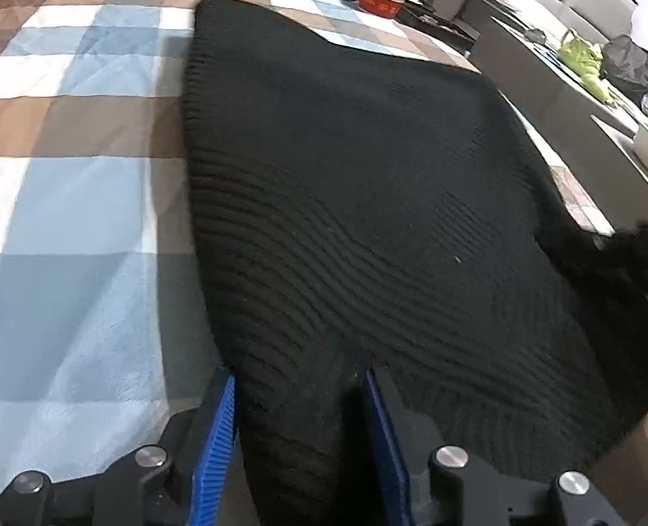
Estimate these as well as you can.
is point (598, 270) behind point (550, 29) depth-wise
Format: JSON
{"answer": false}
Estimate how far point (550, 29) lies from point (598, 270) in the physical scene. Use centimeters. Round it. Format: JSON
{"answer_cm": 277}
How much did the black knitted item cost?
The photo can't show what it cost.
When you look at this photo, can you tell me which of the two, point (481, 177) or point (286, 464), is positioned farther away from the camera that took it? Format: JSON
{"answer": "point (481, 177)"}
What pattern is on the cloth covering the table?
Checks
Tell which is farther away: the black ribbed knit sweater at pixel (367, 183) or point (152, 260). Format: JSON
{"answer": "black ribbed knit sweater at pixel (367, 183)"}
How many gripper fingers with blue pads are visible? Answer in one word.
Two
